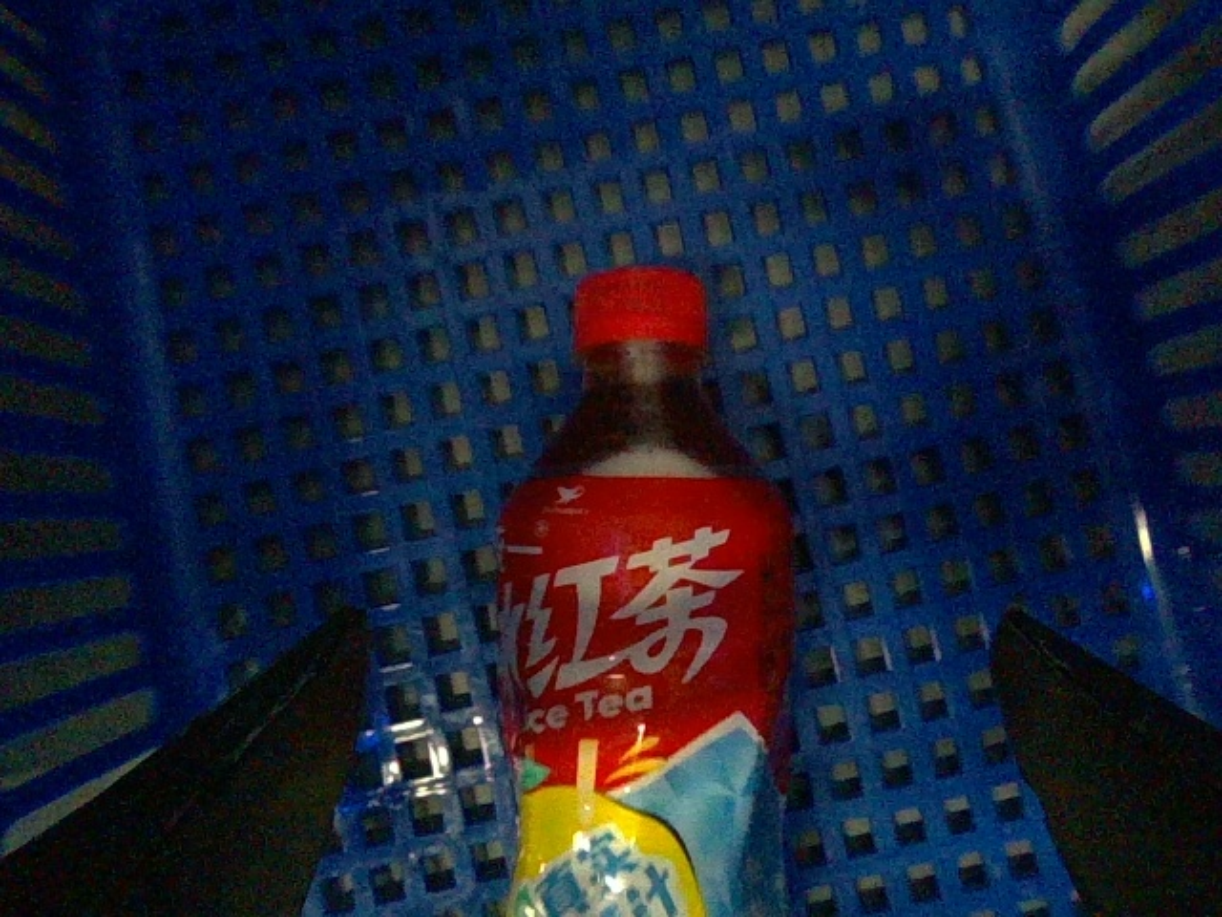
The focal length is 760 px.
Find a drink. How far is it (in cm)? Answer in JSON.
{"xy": [646, 577], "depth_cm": 14.1}
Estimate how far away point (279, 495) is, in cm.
20.6
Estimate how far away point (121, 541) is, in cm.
19.2
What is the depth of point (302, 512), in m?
0.205
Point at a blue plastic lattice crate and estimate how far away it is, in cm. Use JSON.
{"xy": [302, 228], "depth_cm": 21.1}
